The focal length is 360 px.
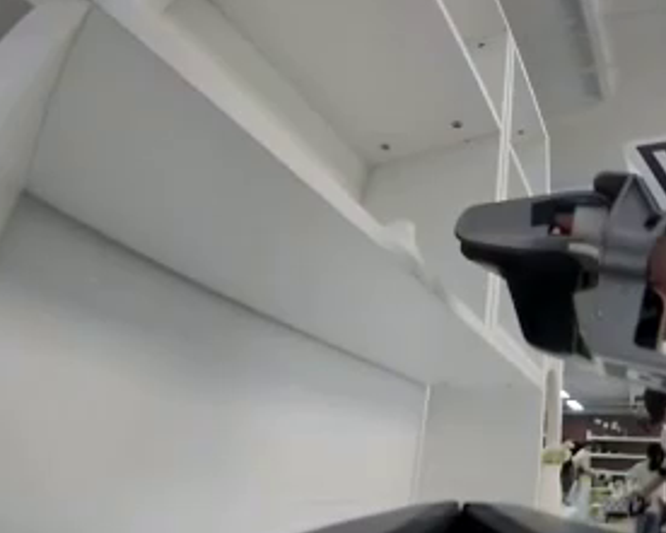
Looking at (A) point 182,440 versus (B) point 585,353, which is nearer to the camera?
(B) point 585,353

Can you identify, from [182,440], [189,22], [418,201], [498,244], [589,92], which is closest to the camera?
[498,244]

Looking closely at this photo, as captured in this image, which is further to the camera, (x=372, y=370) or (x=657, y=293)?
(x=372, y=370)

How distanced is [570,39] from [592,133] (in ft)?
4.91

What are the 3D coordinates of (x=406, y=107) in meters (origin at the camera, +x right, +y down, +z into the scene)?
(0.096, -0.231, 0.507)

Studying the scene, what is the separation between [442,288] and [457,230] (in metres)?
0.06

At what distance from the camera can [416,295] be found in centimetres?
29.8

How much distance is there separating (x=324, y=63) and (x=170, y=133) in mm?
362

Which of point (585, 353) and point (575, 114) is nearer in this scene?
point (585, 353)

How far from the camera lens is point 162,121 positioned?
0.18 metres

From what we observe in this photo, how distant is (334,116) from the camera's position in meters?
0.56

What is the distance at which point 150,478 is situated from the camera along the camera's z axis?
322mm

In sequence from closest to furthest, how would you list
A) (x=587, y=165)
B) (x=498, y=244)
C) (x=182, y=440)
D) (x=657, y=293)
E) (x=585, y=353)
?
1. (x=657, y=293)
2. (x=585, y=353)
3. (x=498, y=244)
4. (x=182, y=440)
5. (x=587, y=165)

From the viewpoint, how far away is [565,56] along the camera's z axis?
3.86m

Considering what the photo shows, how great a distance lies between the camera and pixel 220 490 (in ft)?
1.21

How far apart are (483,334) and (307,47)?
0.42 m

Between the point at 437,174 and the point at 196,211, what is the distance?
15.05 inches

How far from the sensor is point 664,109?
3.58 metres

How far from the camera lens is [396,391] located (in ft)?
2.02

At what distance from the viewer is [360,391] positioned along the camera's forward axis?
551 mm

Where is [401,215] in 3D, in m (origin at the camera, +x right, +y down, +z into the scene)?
(0.099, -0.077, 0.539)

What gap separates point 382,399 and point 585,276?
45.9 centimetres

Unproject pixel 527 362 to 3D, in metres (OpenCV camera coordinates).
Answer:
(0.283, 0.142, 0.471)
